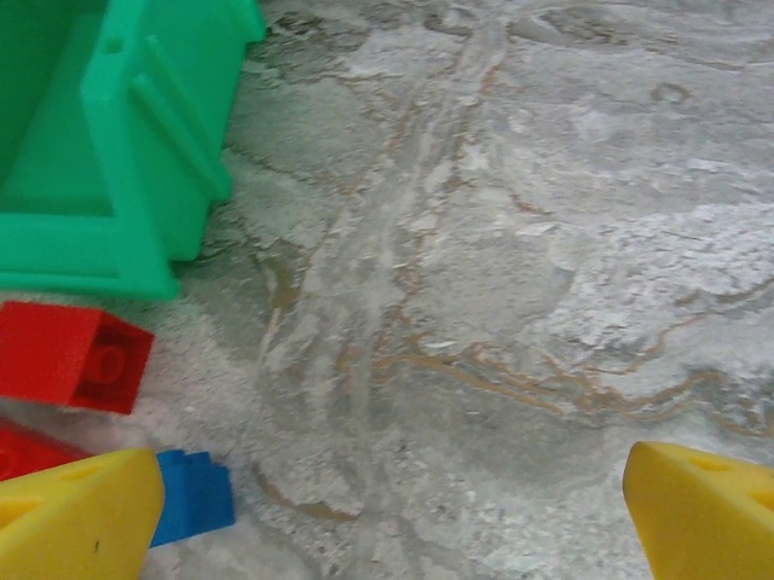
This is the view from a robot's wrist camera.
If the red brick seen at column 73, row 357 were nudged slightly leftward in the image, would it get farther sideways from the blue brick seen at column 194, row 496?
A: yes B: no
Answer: A
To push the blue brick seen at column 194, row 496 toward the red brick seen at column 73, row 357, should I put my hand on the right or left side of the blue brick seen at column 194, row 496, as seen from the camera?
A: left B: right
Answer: B
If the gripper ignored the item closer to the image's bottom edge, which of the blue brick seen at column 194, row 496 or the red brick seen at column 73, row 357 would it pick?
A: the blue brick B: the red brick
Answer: B
